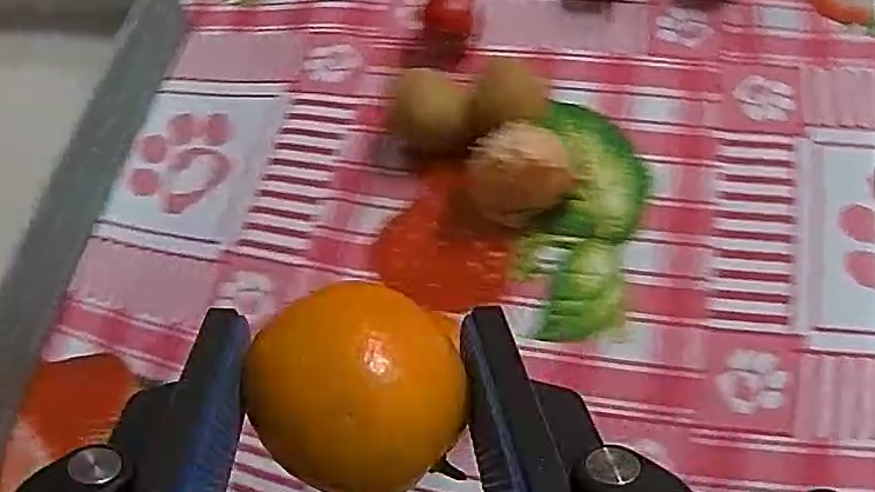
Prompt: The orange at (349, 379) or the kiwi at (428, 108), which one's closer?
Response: orange

